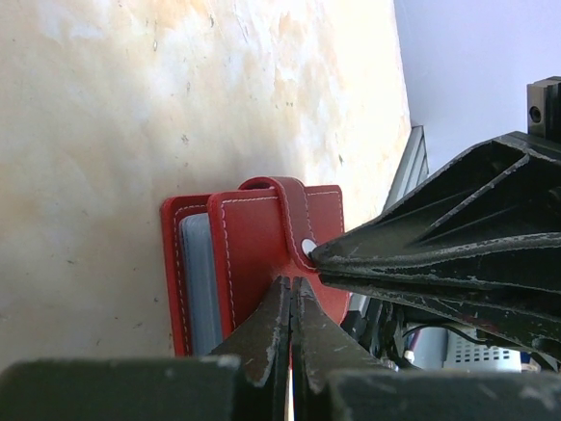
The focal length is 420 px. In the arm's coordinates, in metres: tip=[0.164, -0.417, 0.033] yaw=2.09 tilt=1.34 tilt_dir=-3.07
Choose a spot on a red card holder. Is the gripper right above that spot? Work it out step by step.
Red card holder: pixel (273, 214)
Where the gripper would land: (290, 285)
Error right in the image ≈ -0.012 m
Error up in the image ≈ 0.024 m
Image right, in the arm's axes = (cos(yaw), sin(yaw)) = (cos(2.09), sin(2.09)) = (-0.496, 0.868)
Image up, in the arm's axes = (-sin(yaw), cos(yaw)) = (-0.868, -0.496)
Move = error right * image right + error up * image up = -0.012 * (-0.496, 0.868) + 0.024 * (-0.868, -0.496) = (-0.015, -0.022) m
Target = tip + move = (0.164, -0.417) + (-0.015, -0.022) = (0.149, -0.439) m
Length of the move = sqrt((-0.015)^2 + (-0.022)^2) = 0.027 m
Lined up (within 0.02 m)? 0.027 >= 0.02, so no
